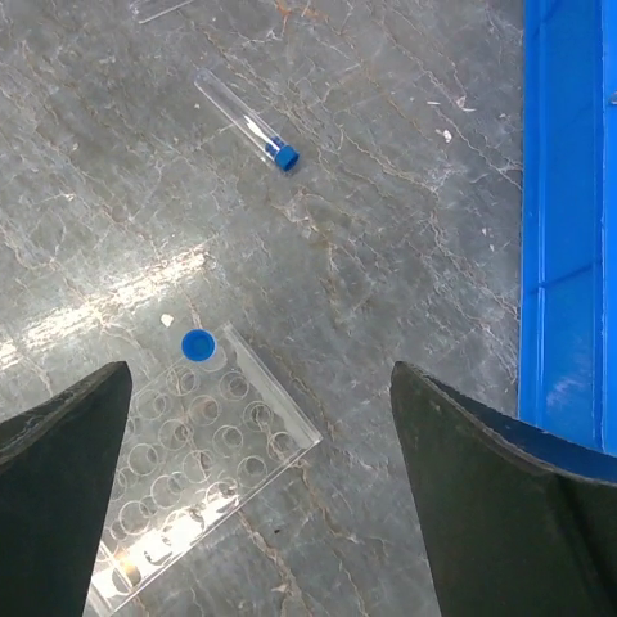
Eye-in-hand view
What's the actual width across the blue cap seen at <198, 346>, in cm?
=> 1.4 cm
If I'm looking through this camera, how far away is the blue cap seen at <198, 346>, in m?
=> 0.203 m
